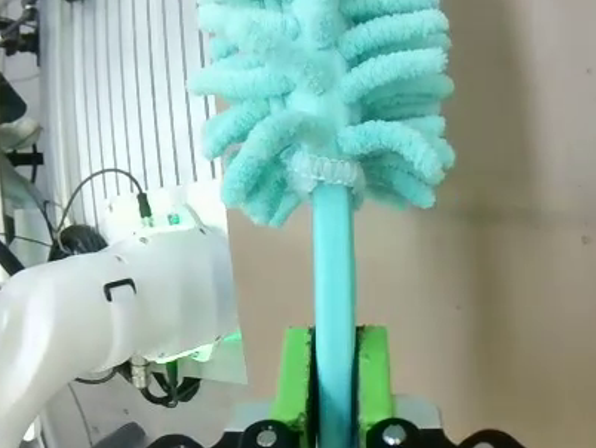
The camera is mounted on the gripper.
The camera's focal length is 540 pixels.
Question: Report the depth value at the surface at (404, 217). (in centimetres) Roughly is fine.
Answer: 34

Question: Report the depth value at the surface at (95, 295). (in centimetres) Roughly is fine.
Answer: 45

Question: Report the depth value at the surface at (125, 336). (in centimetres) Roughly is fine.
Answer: 48

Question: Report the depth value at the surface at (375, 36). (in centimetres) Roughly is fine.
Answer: 14

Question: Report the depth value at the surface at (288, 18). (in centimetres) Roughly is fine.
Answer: 14

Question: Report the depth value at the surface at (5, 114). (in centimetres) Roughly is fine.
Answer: 82

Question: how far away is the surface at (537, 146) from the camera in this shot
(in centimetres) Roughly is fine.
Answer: 29

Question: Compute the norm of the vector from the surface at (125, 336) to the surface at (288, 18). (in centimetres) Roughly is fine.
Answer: 41

